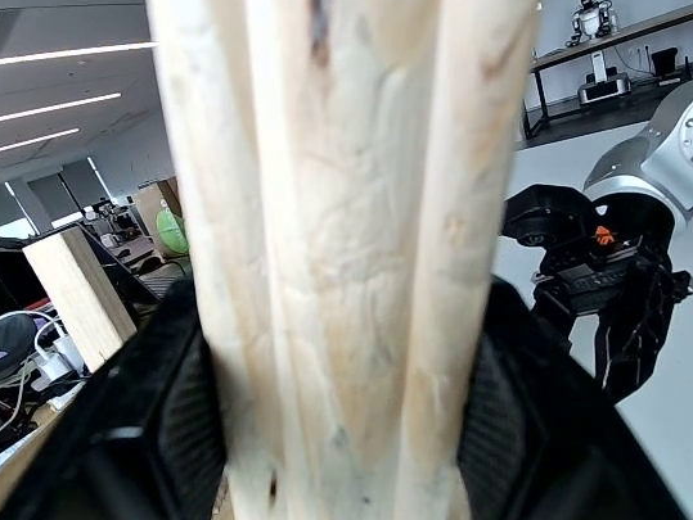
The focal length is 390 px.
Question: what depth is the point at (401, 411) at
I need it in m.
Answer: 0.065 m

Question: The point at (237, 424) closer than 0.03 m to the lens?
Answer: no

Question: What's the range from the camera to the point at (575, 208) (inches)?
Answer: 9.3 in

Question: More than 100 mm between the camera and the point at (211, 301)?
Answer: no

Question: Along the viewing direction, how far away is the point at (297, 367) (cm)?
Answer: 6.1 cm

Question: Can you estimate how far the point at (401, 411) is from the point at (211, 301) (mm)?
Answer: 36 mm

